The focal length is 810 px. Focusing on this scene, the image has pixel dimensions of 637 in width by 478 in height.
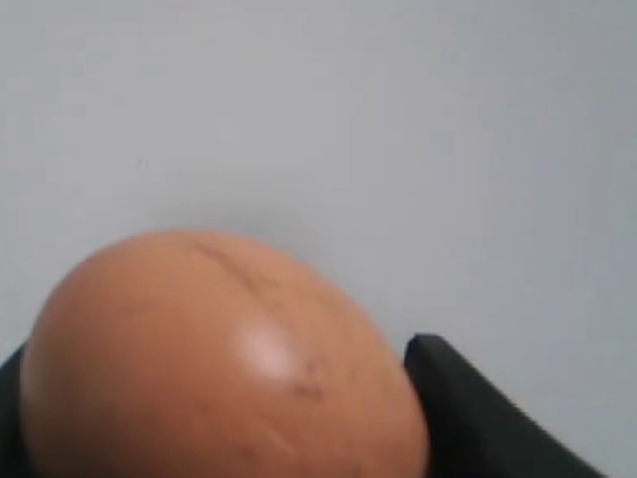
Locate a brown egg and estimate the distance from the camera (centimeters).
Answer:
(225, 416), 8.3 centimeters

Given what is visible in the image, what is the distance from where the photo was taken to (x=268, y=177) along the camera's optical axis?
1.148 ft

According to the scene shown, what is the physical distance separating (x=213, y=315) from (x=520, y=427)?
1.43 inches

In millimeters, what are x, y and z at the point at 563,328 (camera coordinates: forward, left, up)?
(351, -100, -36)

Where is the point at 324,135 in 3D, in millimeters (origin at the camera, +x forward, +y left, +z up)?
(345, -3, 44)

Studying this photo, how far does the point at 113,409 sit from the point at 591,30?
0.299m

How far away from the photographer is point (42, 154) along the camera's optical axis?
0.350 meters

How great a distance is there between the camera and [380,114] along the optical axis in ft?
1.119

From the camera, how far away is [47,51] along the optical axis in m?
0.339

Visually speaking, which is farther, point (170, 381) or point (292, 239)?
point (292, 239)

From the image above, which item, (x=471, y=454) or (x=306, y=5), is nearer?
(x=471, y=454)

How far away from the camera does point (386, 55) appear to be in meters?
0.336

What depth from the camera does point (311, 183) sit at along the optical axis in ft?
1.149

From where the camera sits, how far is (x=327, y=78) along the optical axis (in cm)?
33.9

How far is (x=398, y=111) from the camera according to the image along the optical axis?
34.1 cm

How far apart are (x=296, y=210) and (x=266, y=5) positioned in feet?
0.289

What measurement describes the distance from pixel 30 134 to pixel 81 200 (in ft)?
0.121
